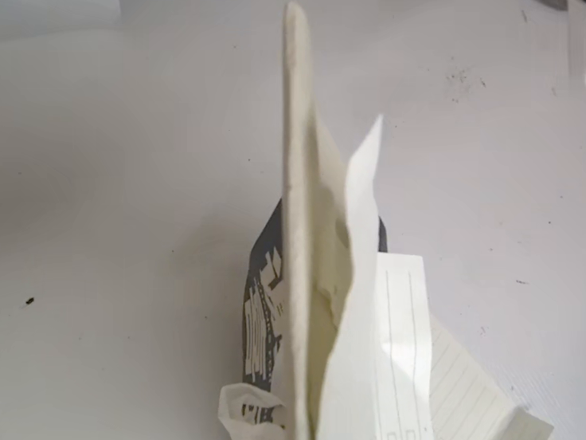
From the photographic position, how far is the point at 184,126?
0.384 m

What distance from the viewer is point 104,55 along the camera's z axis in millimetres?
382

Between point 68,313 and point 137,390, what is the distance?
2.39 inches

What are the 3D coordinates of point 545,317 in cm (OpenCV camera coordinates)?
(20.2, 7.3, 42.3)

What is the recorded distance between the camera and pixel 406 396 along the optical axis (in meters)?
0.175

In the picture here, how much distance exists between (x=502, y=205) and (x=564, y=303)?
3.52 inches

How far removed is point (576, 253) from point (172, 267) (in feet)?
1.093

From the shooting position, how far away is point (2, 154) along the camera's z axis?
34.5cm

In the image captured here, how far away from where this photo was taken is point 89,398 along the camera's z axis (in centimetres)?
31.9

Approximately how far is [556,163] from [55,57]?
1.357 ft

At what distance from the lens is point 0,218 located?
33.4 cm

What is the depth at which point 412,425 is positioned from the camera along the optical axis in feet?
0.571

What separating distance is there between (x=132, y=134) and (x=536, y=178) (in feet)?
1.097

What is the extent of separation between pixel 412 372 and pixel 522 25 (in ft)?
1.423

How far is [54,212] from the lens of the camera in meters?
0.343

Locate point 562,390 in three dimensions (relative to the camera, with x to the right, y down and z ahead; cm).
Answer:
(20.8, 12.4, 40.9)

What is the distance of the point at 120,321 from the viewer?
1.103ft

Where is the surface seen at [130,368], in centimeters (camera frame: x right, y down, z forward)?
(-10.0, 8.6, 33.0)
